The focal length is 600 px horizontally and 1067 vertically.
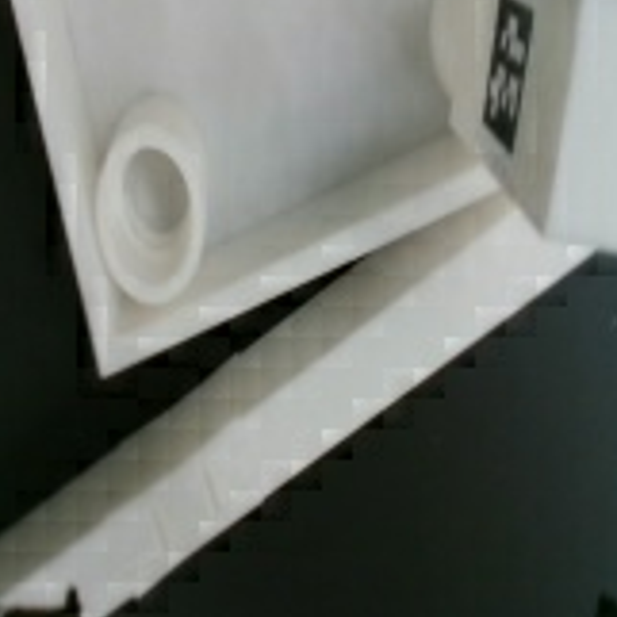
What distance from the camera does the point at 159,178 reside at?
8.23 inches

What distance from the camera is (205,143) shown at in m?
0.21

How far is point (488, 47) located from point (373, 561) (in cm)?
14.0

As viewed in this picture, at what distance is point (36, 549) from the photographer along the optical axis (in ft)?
0.72

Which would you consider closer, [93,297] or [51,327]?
[93,297]

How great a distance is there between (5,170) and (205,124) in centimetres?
6.9

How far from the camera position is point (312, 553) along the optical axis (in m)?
0.26

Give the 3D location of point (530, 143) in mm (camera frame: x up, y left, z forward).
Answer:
(22, -52, 143)

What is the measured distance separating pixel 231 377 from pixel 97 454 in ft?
0.19

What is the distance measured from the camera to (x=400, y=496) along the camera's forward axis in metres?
0.26

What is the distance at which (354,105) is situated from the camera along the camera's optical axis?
0.22 metres

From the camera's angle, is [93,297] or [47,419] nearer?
[93,297]

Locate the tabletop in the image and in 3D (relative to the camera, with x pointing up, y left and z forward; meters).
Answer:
(247, 63), at (0.047, 0.021, 0.208)

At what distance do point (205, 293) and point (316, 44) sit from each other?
62mm

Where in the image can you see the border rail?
[247, 446]

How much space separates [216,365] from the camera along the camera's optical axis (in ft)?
0.77

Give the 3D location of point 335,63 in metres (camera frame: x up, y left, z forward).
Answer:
(0.048, -0.009, 0.212)

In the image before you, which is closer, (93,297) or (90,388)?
(93,297)

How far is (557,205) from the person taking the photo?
134 mm
